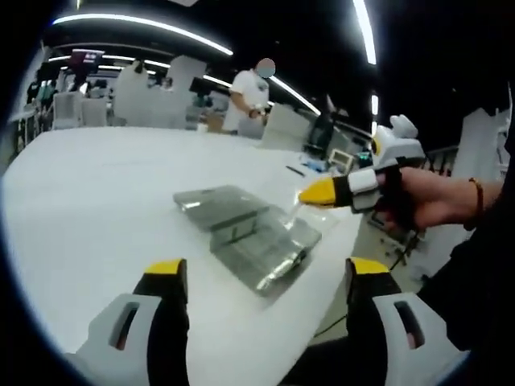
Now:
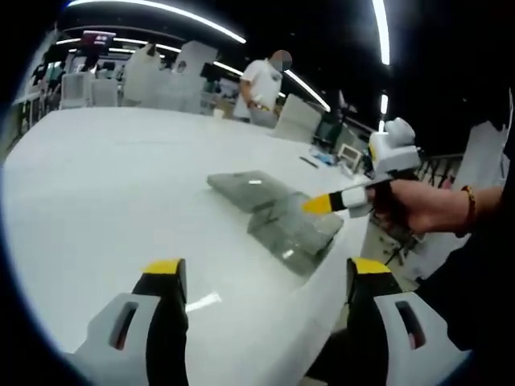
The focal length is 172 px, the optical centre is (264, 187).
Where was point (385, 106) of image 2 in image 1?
[375, 107]
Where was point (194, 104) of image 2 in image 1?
[182, 121]
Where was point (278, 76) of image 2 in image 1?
[264, 86]
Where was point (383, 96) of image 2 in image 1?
[373, 97]
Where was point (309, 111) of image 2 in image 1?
[297, 119]
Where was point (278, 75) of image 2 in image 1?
[264, 84]
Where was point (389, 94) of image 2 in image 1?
[379, 94]
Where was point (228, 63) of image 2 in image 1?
[217, 76]
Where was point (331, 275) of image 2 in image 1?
[306, 295]
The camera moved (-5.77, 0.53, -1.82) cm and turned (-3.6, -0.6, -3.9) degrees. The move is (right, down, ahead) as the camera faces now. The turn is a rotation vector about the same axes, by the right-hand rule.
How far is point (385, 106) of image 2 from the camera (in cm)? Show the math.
Match in image 1: (375, 107)
Lens distortion: too large to triangulate
Depth by eye ≈ 349.8 cm
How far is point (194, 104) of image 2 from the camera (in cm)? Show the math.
Match in image 1: (182, 121)
Lens distortion: too large to triangulate
Depth by eye ≈ 110.1 cm
